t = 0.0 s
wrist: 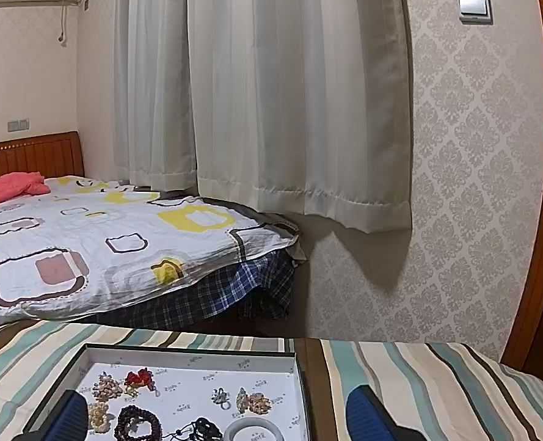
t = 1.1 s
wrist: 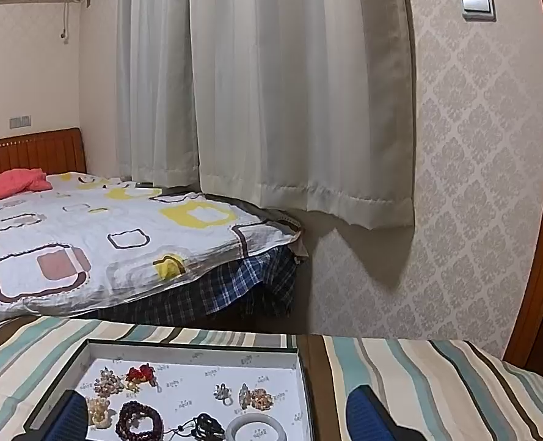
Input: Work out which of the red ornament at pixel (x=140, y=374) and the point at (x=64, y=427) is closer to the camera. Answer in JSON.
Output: {"value": "point at (x=64, y=427)"}
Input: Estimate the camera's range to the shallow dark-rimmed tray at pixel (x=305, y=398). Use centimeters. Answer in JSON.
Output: {"value_cm": 42.4}
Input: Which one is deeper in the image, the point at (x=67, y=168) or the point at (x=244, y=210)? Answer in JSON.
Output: {"value": "point at (x=67, y=168)"}
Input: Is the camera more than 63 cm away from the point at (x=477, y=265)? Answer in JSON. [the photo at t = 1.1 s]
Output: {"value": true}
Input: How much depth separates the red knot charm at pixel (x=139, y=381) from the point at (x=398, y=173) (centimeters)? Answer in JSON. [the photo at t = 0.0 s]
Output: {"value_cm": 45.1}
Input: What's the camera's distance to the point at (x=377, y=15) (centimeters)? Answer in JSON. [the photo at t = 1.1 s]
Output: {"value_cm": 82.3}
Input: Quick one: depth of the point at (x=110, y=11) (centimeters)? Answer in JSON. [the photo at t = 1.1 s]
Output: {"value_cm": 207.9}
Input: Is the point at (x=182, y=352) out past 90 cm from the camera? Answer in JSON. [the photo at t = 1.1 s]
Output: {"value": false}
